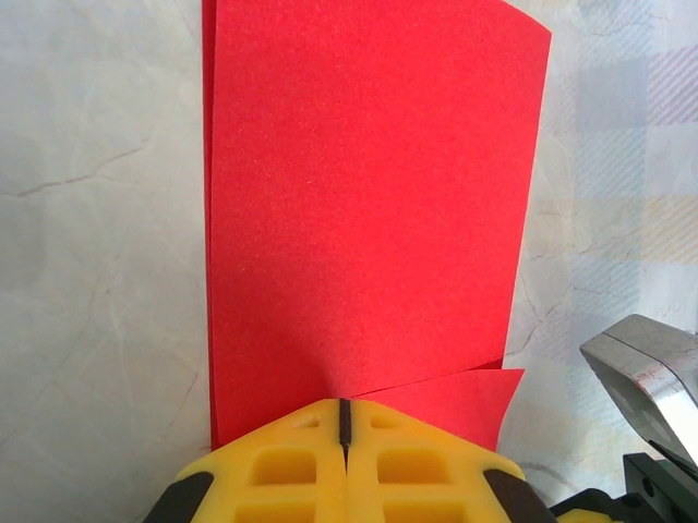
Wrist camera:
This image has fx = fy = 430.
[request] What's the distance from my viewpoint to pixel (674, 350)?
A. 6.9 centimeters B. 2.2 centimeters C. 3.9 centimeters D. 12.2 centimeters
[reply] D
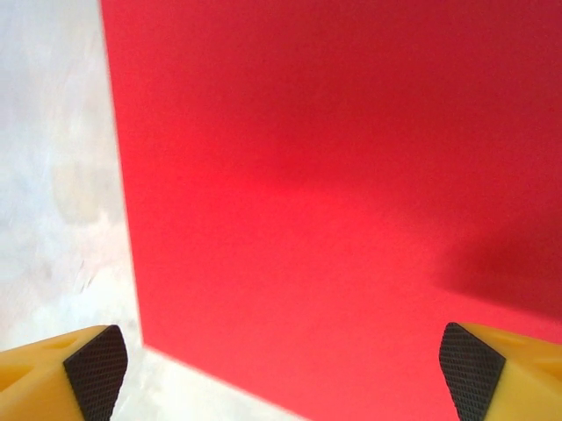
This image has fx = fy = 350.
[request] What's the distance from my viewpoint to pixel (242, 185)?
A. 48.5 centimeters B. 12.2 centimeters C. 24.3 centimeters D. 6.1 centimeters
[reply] B
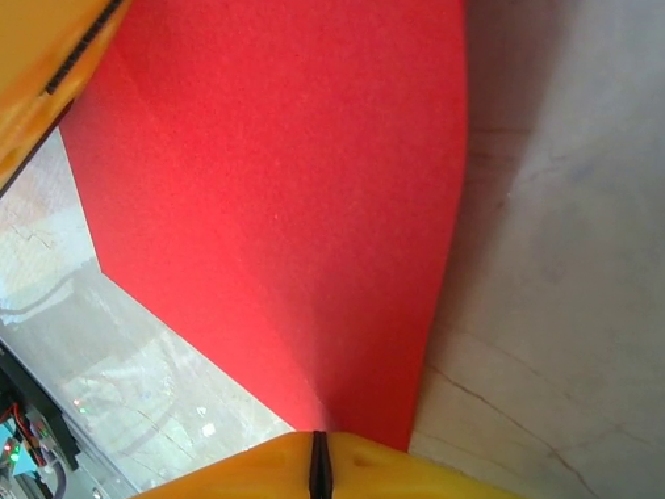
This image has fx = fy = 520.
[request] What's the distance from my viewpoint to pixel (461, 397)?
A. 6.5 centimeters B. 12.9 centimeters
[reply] A
